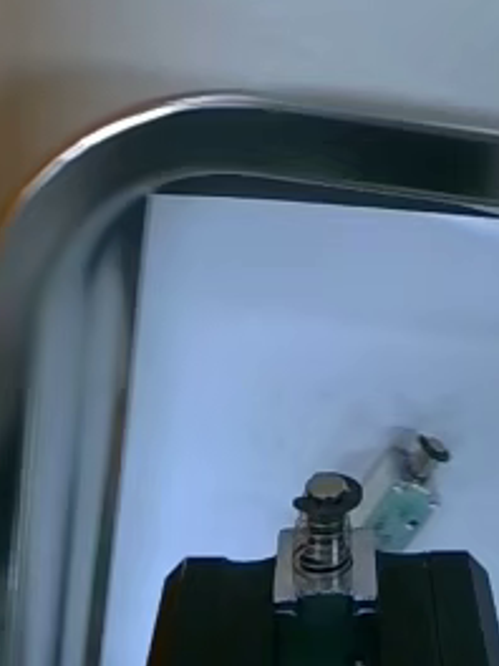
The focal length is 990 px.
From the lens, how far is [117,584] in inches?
8.35

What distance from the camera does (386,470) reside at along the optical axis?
200mm

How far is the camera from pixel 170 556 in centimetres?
20.9

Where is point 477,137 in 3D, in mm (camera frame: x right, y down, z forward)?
(33, -28, 140)

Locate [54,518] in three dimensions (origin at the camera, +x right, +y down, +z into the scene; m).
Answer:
(-0.033, 0.031, 0.186)

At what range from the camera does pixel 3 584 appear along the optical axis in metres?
0.178

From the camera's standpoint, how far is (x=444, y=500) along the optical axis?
0.204m

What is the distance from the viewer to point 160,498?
0.665 feet

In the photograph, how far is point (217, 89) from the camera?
168 mm

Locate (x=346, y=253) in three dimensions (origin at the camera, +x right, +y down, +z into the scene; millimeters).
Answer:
(17, -14, 179)

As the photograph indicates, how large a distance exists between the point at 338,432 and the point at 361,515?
0.75 inches

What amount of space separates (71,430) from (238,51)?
0.072 meters

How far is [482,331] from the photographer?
0.612 feet

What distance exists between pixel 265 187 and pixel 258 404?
4.5 centimetres

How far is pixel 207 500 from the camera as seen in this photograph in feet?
0.667
